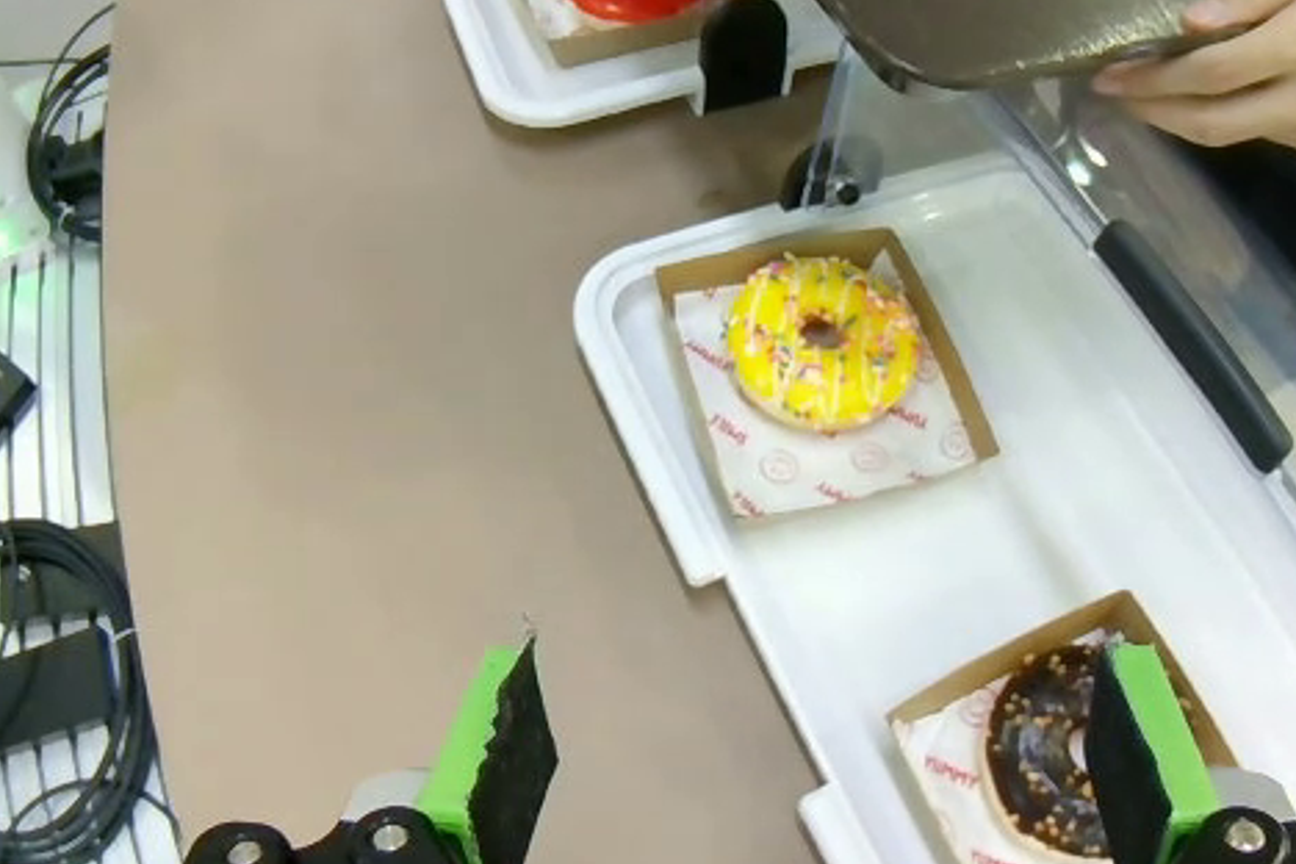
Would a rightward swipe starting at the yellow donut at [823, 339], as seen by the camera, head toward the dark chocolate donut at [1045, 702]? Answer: Yes
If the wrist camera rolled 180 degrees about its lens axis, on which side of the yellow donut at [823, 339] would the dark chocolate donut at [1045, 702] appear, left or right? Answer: Left
